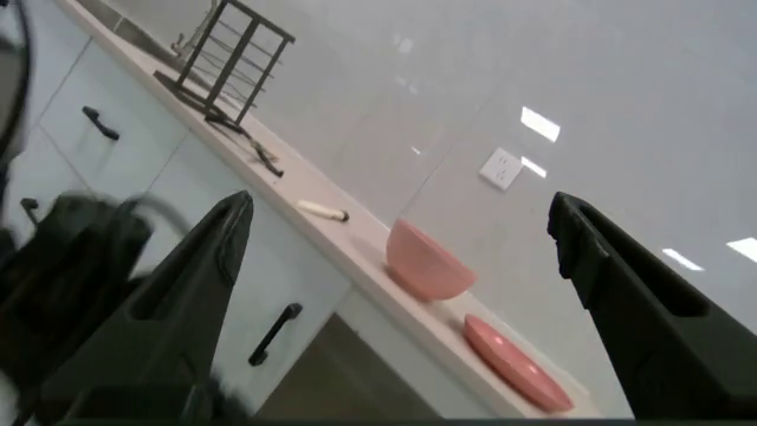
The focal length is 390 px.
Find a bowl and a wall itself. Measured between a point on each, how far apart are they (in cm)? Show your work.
Bowl: pixel (427, 271), depth ≈ 49.7 cm
Wall itself: pixel (411, 76), depth ≈ 116.5 cm
Offset in the image plane ≈ 49.4 cm
Depth offset = 116.5 - 49.7 = 66.8 cm
Total distance = √(offset in the image plane² + depth offset²) = √(49.4² + 66.8²) = 83.1 cm
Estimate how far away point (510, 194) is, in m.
0.993
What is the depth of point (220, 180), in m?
0.597
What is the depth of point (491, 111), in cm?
104.7
